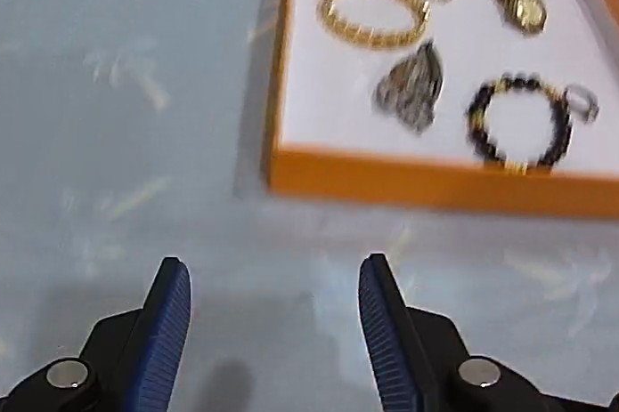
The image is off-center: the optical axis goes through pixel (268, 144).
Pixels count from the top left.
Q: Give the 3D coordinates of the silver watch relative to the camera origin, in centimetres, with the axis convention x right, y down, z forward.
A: [6.5, -1.8, 24.9]
